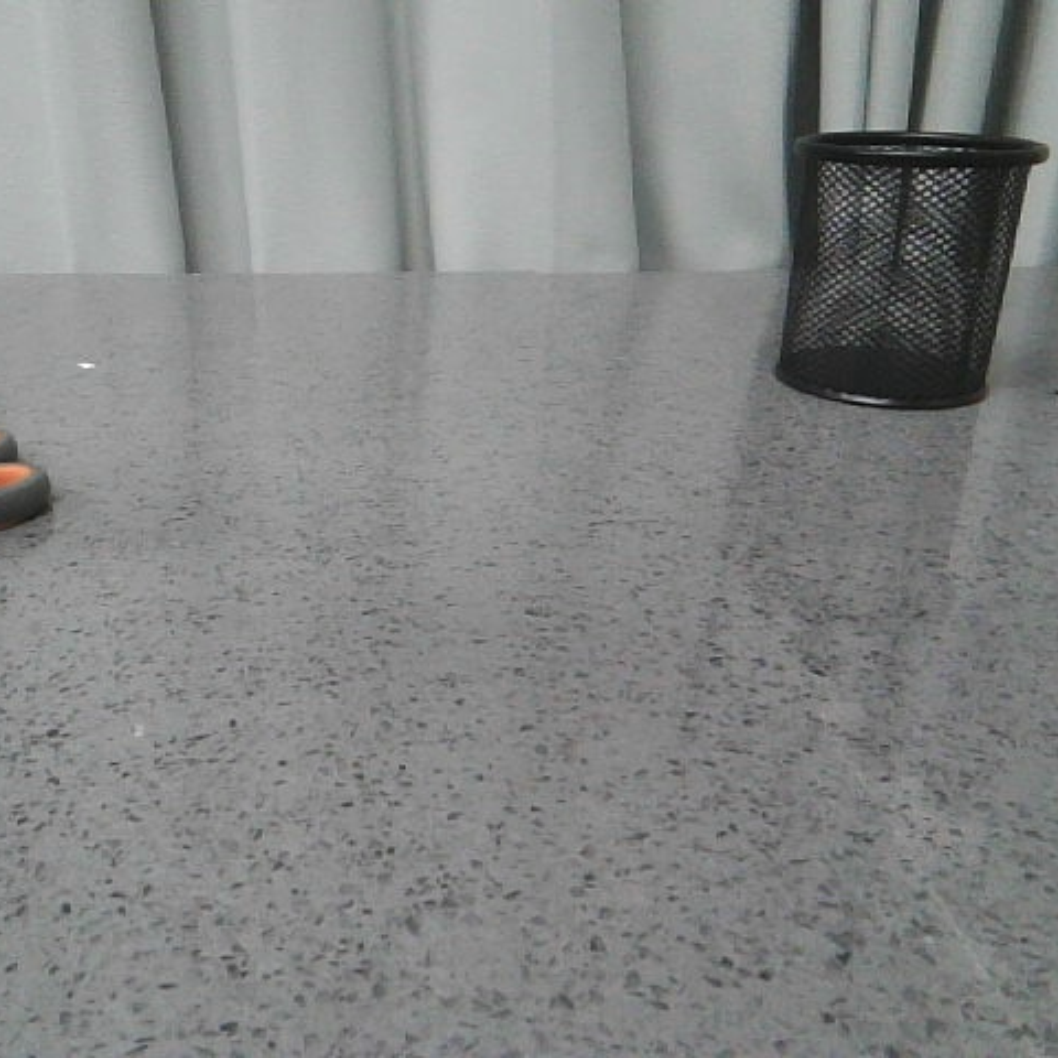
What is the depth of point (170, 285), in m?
0.679
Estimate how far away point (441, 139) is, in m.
0.659
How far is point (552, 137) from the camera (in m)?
0.637
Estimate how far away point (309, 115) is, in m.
0.637
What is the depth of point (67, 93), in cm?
62.8
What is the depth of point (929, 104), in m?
0.672
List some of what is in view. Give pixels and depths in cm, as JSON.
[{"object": "black mesh pen bucket", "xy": [902, 307], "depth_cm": 41.1}, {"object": "grey curtain backdrop", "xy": [67, 135], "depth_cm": 63.9}]
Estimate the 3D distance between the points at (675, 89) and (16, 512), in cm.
53.3
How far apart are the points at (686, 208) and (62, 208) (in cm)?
40.2
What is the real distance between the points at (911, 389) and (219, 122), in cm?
45.3
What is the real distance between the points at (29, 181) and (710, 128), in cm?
43.4
